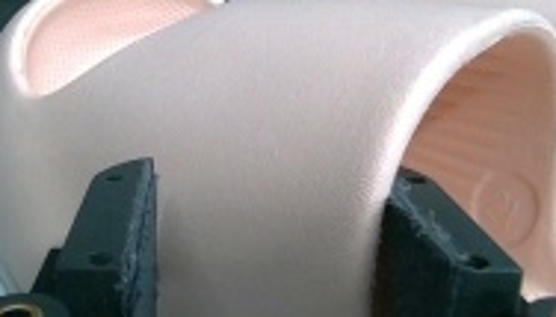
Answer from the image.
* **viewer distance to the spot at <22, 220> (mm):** 123
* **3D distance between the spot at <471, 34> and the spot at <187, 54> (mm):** 44
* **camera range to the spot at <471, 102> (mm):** 150
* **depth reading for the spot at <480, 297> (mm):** 72
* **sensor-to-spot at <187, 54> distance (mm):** 108
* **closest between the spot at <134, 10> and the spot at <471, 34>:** spot at <471, 34>
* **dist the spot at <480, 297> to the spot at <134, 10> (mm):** 139
